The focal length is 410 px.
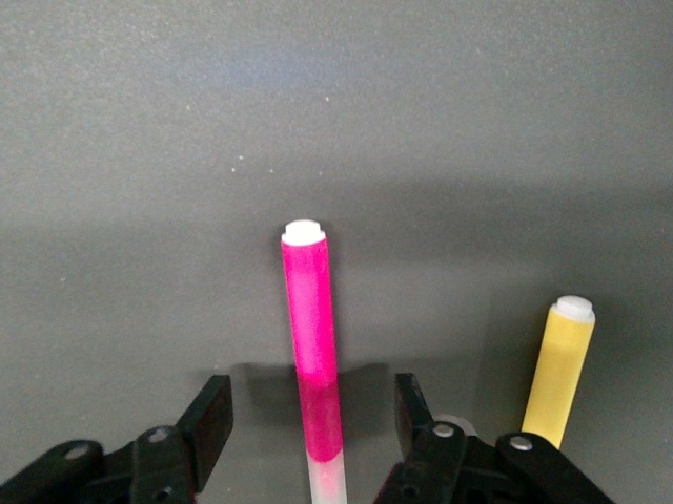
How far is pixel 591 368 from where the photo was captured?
174mm

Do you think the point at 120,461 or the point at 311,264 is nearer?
the point at 120,461

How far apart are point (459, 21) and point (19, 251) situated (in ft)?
0.57

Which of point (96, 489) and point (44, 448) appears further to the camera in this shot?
point (44, 448)

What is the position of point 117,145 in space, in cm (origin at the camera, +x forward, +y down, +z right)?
(13.9, -3.8, -7.6)

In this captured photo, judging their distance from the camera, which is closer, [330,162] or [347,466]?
[330,162]

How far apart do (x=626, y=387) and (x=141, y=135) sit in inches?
8.72

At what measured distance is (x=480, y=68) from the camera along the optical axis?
0.445 ft

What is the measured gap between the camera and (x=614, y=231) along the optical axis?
155 millimetres

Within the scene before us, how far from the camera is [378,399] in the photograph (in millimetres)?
175

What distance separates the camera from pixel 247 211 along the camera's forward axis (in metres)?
0.15

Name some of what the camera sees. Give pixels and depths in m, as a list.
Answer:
- pink marker [311,336]: 0.153 m

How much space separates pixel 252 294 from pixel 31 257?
0.270ft

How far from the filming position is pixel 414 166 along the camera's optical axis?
145mm

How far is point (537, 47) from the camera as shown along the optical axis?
134 mm

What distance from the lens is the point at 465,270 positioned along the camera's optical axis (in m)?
0.16

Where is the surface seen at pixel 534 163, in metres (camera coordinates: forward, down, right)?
(0.146, -0.034, 0.070)

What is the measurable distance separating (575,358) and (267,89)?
0.15 meters
